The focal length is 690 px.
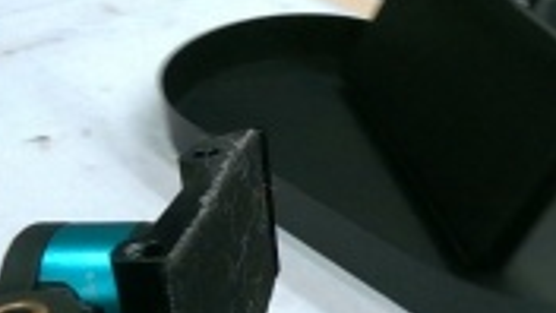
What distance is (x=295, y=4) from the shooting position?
542mm

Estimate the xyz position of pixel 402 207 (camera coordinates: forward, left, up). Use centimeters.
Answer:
(32.0, -5.9, -2.4)

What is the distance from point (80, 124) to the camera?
0.400 meters

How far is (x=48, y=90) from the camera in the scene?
0.434 m

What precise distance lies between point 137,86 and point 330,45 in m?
0.119

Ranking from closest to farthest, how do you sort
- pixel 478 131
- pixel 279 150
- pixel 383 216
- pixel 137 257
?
pixel 137 257
pixel 478 131
pixel 383 216
pixel 279 150

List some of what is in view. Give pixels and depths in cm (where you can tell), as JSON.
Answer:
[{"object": "leaning wallet", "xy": [469, 121], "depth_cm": 29.8}, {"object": "tray", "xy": [541, 301]}]

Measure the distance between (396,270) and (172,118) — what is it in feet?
0.481

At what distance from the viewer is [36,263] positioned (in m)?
0.091

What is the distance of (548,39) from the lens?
10.56 inches

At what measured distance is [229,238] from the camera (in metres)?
0.095

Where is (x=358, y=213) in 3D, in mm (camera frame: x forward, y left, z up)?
(319, -38, -27)

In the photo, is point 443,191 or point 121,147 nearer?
point 443,191

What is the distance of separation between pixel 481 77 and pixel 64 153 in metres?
0.213

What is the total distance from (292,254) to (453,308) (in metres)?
0.080

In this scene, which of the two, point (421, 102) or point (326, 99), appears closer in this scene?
point (421, 102)

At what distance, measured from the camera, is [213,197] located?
0.091 meters

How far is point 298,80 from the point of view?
1.424 ft
